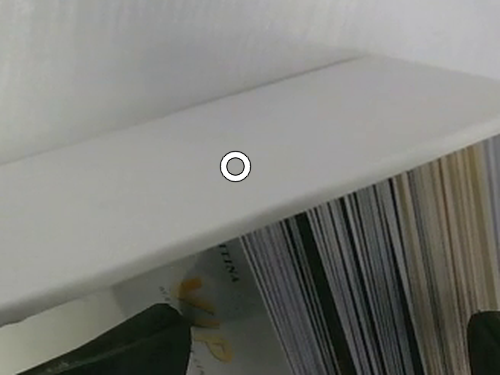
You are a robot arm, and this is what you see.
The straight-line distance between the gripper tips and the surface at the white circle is 5.4 centimetres.
